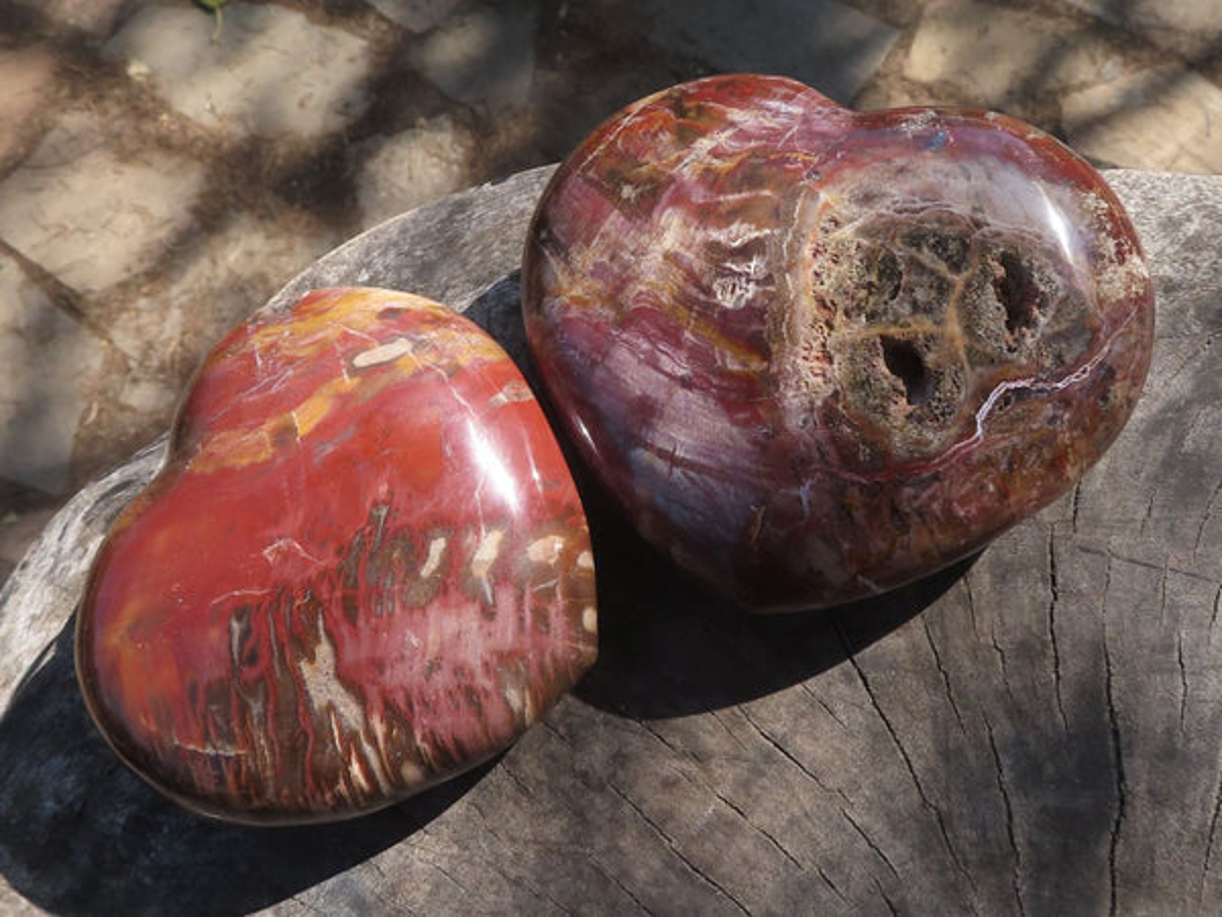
The span of the smaller heart-shaped stone located at [339, 567] from edge to edge is 11 cm.
For the polished petrified wood heart located at [829, 333], the width is 13 cm.
